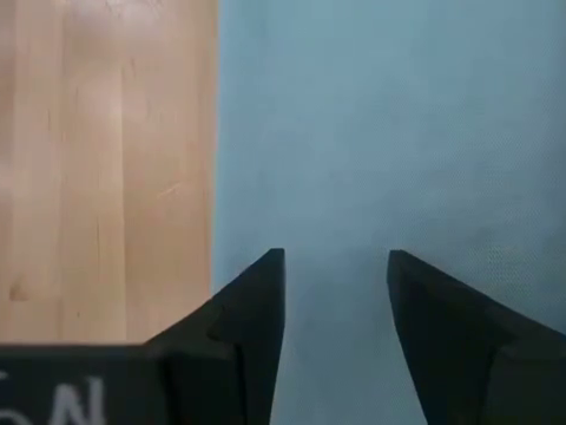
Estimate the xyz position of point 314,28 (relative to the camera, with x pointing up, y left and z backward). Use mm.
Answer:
(66, -11, -137)

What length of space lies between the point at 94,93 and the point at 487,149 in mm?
180

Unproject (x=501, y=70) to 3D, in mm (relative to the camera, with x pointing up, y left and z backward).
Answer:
(41, -63, -106)

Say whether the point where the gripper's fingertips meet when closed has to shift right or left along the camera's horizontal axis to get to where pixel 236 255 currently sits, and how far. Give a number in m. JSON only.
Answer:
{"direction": "left", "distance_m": 0.032}

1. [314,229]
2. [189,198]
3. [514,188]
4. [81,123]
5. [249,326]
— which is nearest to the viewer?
[249,326]

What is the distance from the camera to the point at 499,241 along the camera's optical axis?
10.4cm

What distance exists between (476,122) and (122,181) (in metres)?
0.149

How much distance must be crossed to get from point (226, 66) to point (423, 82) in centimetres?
7.9

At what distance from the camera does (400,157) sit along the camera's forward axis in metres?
0.118

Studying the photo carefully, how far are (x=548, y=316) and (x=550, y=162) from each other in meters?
0.041

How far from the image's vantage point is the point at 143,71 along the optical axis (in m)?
0.178

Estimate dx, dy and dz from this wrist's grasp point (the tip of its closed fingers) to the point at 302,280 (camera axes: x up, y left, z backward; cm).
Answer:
(-0.4, 0.8, -2.3)

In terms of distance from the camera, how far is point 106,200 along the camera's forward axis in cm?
18.3

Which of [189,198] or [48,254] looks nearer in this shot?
[189,198]

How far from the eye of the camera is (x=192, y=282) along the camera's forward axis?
0.154 m

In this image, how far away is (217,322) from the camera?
0.219 feet

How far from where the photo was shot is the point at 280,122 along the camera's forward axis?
0.141 metres

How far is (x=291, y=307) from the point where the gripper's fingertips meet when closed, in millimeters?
30

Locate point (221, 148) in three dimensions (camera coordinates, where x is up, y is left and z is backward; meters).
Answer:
(0.025, 0.024, -0.153)

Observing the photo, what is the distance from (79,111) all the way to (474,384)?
0.683ft

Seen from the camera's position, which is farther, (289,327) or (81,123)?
(81,123)

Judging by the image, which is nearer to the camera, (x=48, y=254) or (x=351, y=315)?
(x=351, y=315)

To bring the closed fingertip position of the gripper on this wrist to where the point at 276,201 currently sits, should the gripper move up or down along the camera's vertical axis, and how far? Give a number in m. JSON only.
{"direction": "up", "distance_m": 0.023}

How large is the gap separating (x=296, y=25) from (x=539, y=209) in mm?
102

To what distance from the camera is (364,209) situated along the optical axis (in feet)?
0.402

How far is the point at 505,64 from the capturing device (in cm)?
10.6

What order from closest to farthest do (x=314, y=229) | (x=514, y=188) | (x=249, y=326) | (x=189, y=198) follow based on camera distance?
(x=249, y=326), (x=514, y=188), (x=314, y=229), (x=189, y=198)
